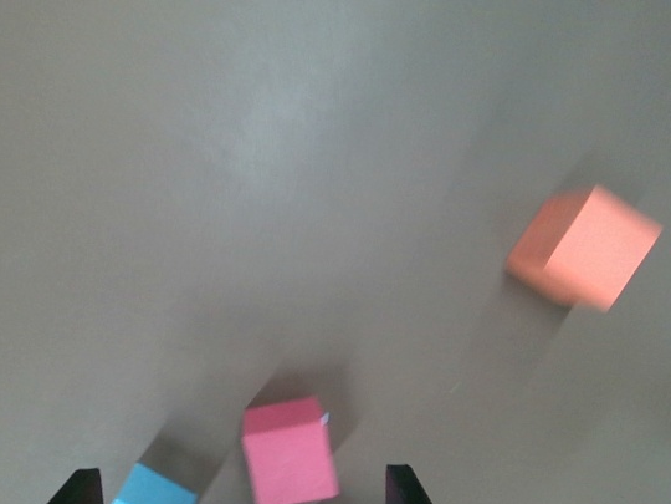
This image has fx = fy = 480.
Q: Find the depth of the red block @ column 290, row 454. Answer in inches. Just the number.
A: 13.7
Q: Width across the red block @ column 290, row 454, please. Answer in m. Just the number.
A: 0.062
